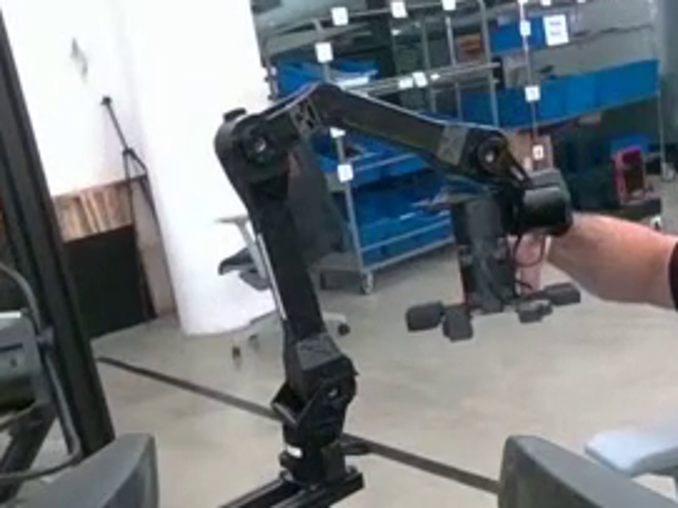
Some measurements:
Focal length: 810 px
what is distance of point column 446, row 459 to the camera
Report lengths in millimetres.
2860 mm
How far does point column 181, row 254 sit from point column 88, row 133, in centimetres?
86.3 cm
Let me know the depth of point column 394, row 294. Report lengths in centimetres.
525.9 cm
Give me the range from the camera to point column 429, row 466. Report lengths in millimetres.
2850 mm
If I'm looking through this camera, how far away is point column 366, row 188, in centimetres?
519.0 cm
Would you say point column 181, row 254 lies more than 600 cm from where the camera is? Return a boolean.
False
